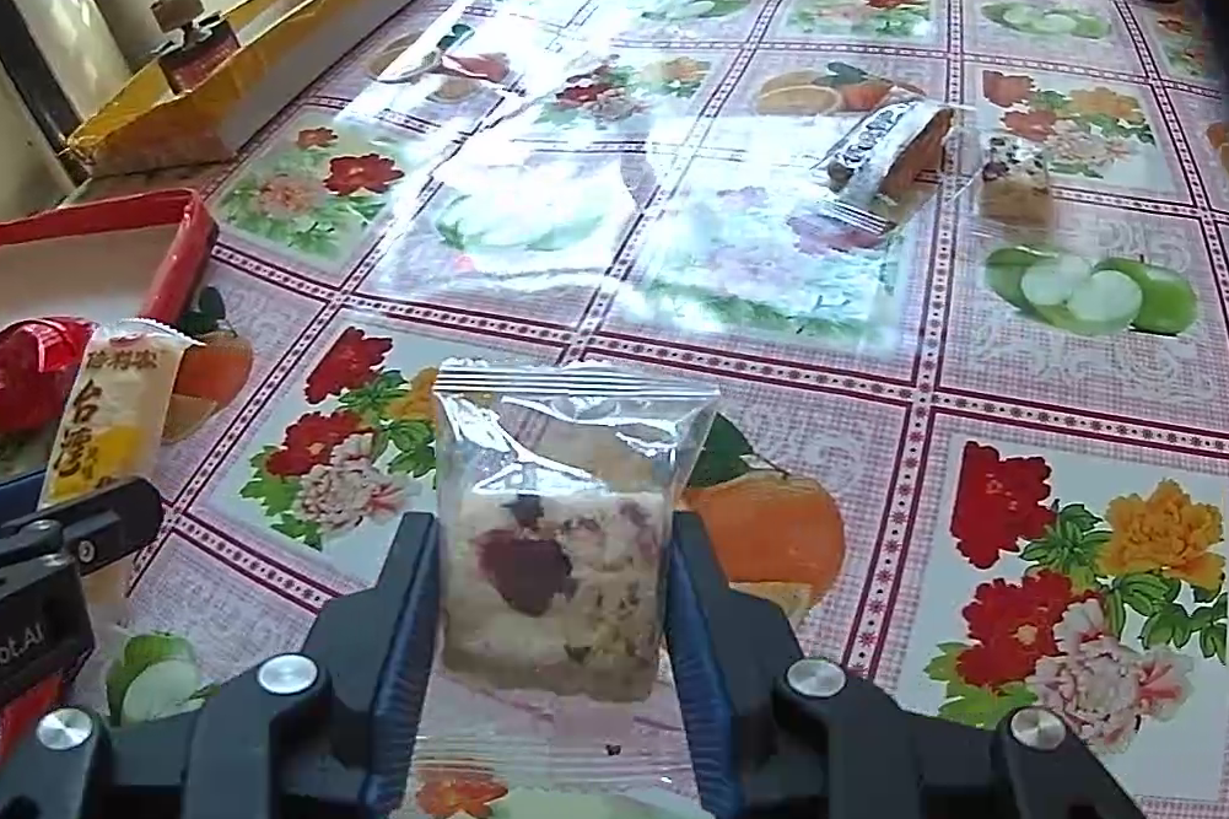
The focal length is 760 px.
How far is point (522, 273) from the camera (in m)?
0.309
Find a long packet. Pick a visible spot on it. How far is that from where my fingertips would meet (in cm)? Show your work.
Where the fingertips would meet: at (552, 556), depth ~ 12.9 cm
Long packet: at (564, 470), depth ~ 11.9 cm
Ahead = object depth - fingertip depth = 11.9 - 12.9 = -1.0 cm
Right of the fingertips ~ 0.2 cm
Down from the fingertips ~ -1.7 cm
Distance = sqrt(ahead**2 + right**2 + down**2) = sqrt((-1.0)**2 + 0.2**2 + (-1.7)**2) = 2.0 cm
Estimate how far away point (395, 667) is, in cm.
8.1
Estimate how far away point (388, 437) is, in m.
0.267
